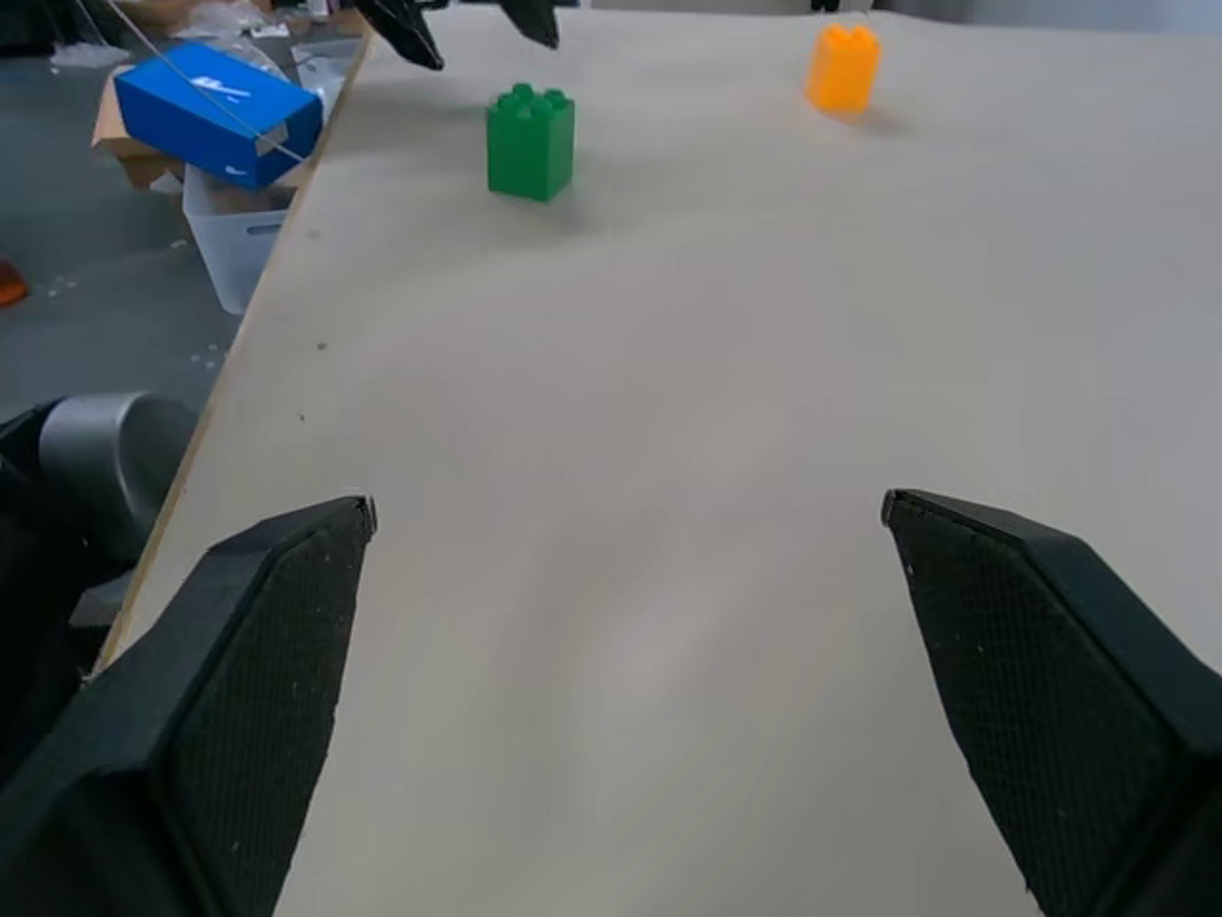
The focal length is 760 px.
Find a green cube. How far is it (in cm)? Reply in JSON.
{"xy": [529, 140], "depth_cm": 32.5}
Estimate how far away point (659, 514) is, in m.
0.206
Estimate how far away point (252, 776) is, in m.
0.065
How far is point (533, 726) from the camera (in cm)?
16.2
